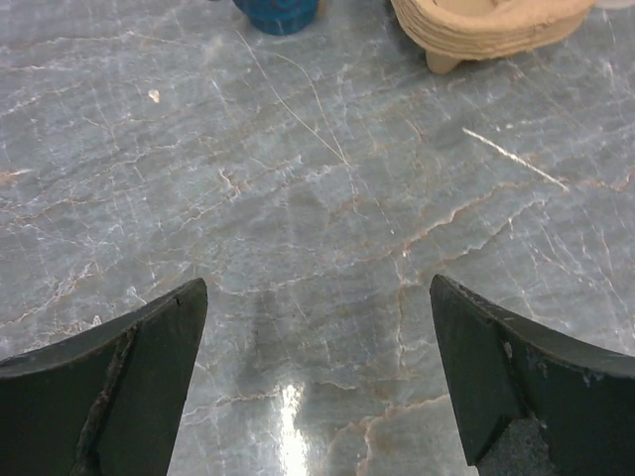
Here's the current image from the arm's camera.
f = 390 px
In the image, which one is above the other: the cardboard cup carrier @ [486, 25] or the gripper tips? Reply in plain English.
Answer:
The cardboard cup carrier @ [486, 25] appears above the gripper tips in the image.
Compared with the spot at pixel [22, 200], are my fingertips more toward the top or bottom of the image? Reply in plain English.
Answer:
The fingertips are closer to the bottom edge than the spot at pixel [22, 200].
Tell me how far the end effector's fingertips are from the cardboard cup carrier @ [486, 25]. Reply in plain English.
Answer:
The cardboard cup carrier @ [486, 25] lies roughly 150 mm from the fingertips.
